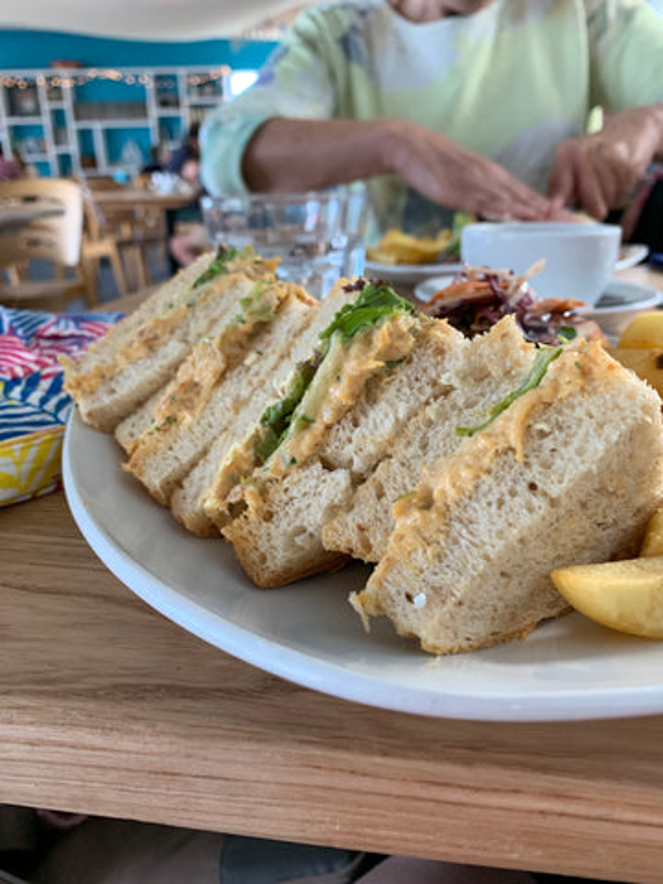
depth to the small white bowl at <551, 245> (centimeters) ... 70
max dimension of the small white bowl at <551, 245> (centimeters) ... 11
